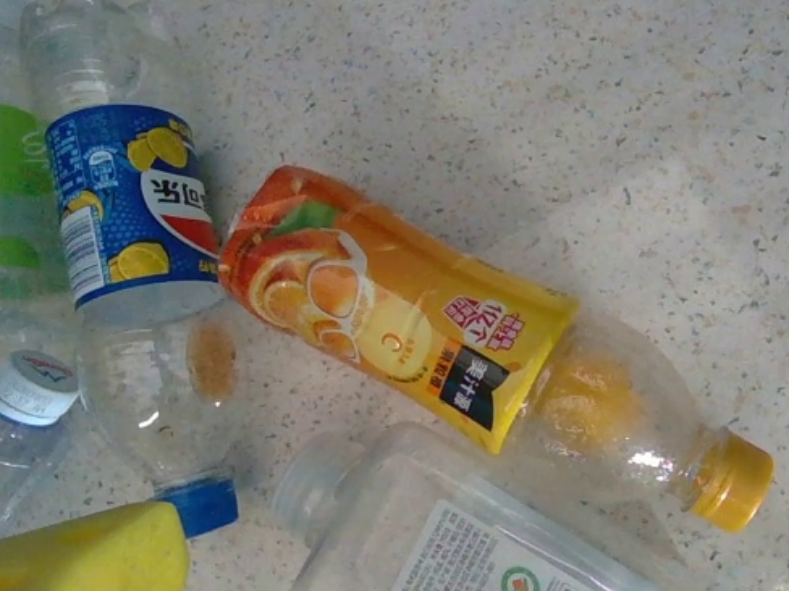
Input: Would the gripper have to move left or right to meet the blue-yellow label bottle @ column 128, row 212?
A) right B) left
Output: B) left
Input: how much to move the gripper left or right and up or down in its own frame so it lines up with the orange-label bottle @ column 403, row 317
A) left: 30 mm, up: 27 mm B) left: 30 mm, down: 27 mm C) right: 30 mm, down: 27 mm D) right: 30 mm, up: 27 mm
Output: B) left: 30 mm, down: 27 mm
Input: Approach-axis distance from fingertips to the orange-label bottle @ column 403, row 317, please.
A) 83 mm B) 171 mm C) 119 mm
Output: C) 119 mm
